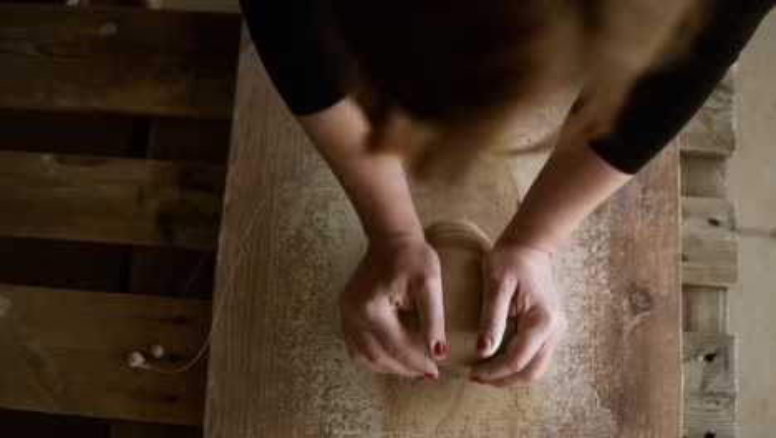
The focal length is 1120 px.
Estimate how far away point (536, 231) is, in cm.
105.6
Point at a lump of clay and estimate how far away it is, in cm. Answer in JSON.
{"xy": [461, 286], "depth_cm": 106.4}
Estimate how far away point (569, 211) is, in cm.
103.1
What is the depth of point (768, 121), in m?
1.627
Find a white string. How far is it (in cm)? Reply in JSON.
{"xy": [214, 314], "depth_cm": 114.3}
